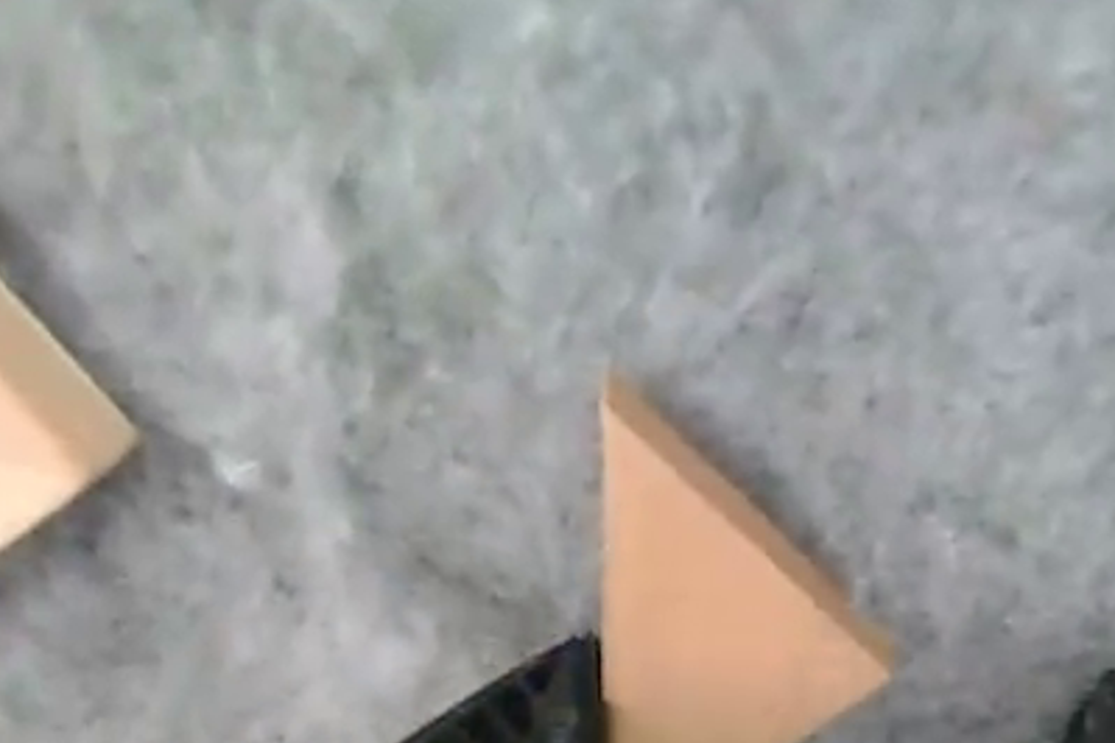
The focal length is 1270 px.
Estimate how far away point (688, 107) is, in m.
0.10
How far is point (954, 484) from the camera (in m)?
0.11
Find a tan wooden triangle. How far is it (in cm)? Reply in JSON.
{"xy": [719, 629], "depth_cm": 10.8}
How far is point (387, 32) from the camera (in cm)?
9.4
